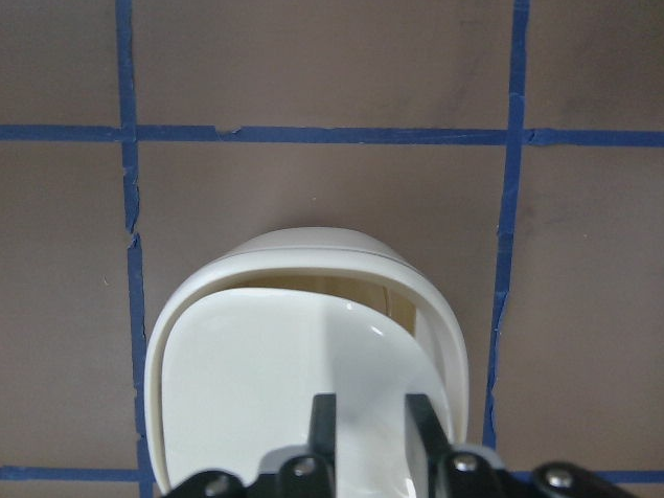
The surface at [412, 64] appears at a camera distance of 29.9 cm.
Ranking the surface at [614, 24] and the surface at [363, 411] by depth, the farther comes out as the surface at [614, 24].
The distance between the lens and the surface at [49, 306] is 32.6 cm.
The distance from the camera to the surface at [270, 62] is 29.8 cm.
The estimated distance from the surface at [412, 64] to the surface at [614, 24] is 12.7 cm.
